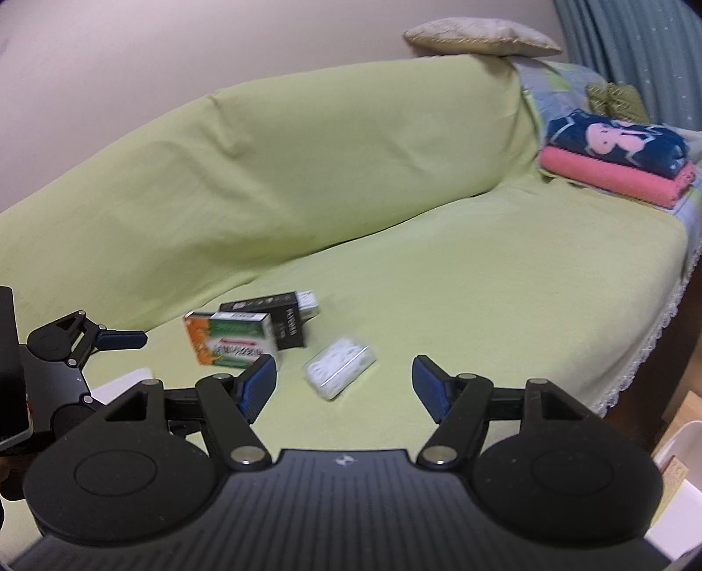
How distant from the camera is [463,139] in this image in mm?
805

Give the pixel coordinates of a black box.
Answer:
(274, 318)

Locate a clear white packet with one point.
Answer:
(339, 366)

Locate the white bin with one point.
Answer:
(677, 443)

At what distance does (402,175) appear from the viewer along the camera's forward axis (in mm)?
776

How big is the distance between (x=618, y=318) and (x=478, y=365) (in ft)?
0.828

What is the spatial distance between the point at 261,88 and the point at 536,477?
2.629 feet

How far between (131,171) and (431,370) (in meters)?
0.759

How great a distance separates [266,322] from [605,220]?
0.702 meters

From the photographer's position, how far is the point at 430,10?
0.943 m

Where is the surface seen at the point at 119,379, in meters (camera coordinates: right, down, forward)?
(-0.410, 0.180, 0.478)

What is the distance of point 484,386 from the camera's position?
0.086 meters

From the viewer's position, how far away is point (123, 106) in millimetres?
737

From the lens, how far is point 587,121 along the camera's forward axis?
71.3cm

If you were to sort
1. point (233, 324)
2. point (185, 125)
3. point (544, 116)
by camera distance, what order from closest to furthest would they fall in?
1. point (233, 324)
2. point (185, 125)
3. point (544, 116)

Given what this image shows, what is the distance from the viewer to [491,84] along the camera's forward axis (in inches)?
30.85

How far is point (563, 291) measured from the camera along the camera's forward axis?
404mm

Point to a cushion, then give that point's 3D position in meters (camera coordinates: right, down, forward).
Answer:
(480, 37), at (0.405, -0.722, 0.702)

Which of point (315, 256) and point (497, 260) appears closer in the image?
point (497, 260)

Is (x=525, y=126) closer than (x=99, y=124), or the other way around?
(x=99, y=124)

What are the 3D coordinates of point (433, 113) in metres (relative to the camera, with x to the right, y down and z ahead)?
(0.239, -0.443, 0.759)
